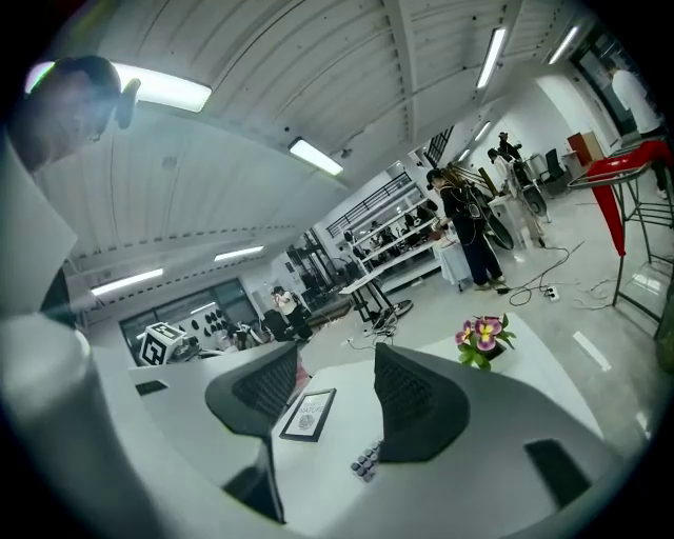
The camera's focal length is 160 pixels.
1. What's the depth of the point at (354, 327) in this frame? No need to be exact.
3.0 m
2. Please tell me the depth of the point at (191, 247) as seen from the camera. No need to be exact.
2.2 m
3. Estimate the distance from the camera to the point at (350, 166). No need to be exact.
3.2 m
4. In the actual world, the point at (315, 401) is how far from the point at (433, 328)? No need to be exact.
1.7 m
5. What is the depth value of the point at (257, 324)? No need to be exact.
4.4 m
